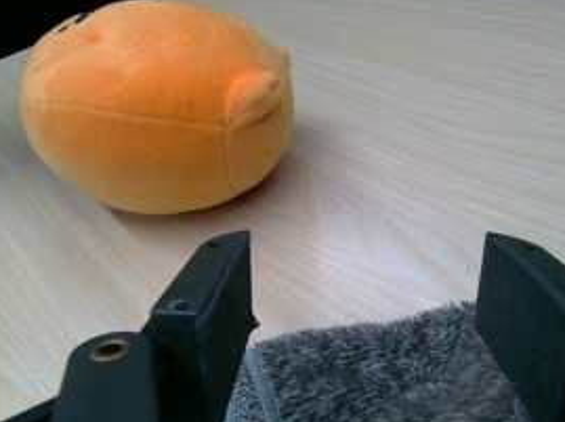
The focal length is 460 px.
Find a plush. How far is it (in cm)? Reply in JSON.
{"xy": [150, 106], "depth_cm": 20.3}
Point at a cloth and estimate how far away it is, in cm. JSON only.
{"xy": [381, 399], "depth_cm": 15.0}
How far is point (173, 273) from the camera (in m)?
0.24
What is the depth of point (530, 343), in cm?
8.2
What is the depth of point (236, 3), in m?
0.54
